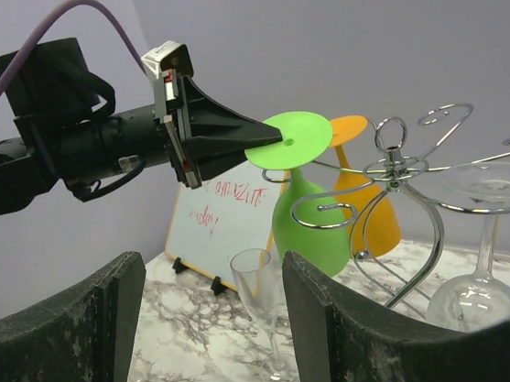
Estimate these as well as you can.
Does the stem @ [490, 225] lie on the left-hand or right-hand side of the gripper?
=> My answer: right.
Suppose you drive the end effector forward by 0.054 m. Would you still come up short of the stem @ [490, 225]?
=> Yes.
